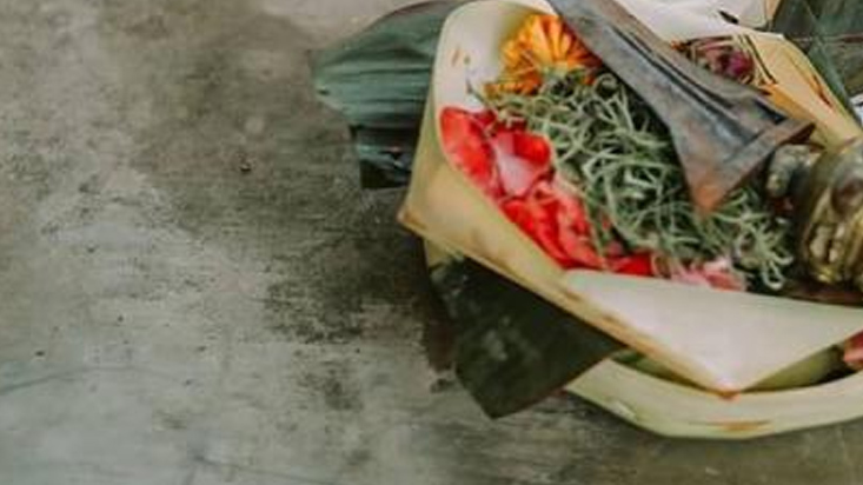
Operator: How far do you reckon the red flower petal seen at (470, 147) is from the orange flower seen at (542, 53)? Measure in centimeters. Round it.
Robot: 4cm
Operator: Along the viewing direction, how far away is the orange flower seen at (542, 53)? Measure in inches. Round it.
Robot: 30in
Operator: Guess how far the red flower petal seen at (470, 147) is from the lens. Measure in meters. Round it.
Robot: 0.74m
